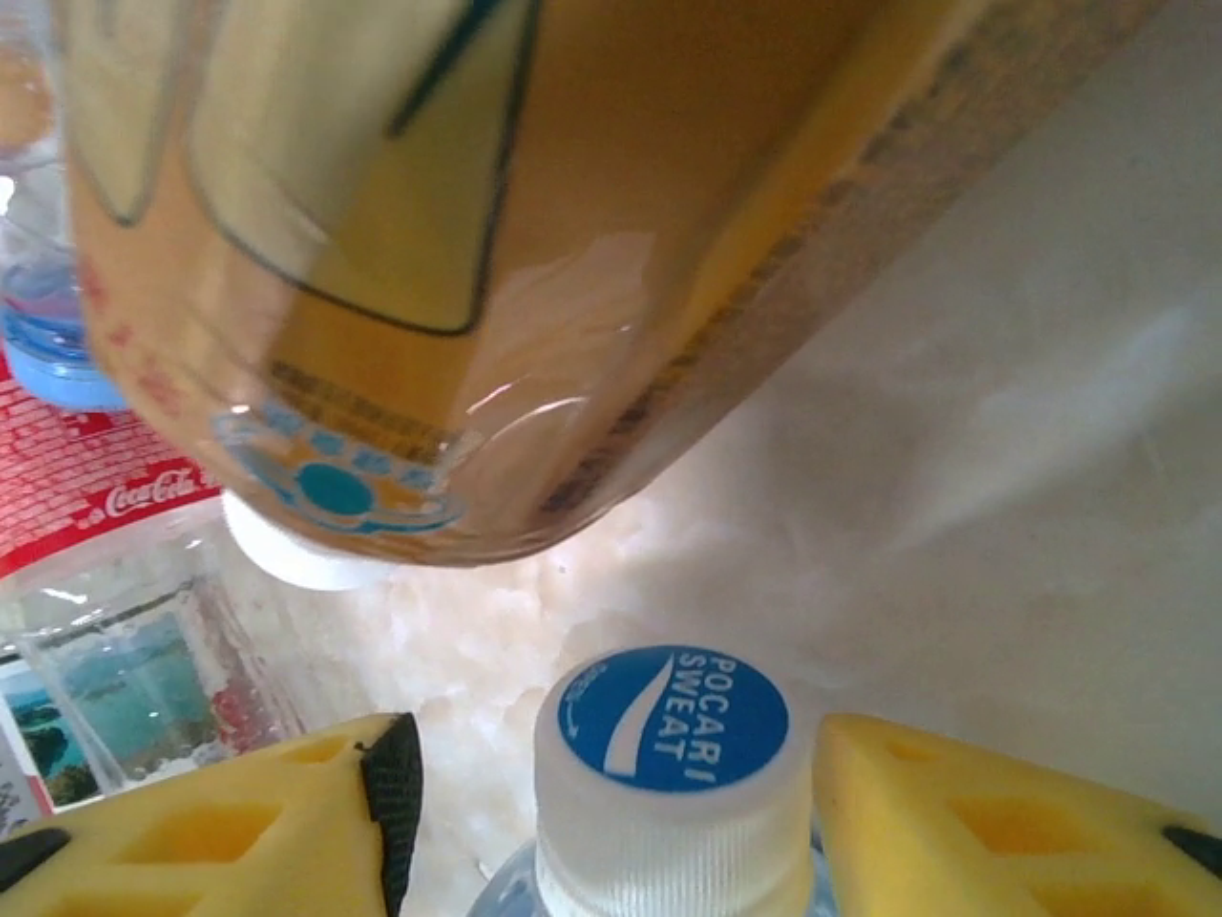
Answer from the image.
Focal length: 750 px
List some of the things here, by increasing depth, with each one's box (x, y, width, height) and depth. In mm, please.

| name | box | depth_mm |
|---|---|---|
| clear plastic bottle | [470, 646, 364, 271] | 79 |
| clear plastic bottle | [0, 162, 126, 249] | 144 |

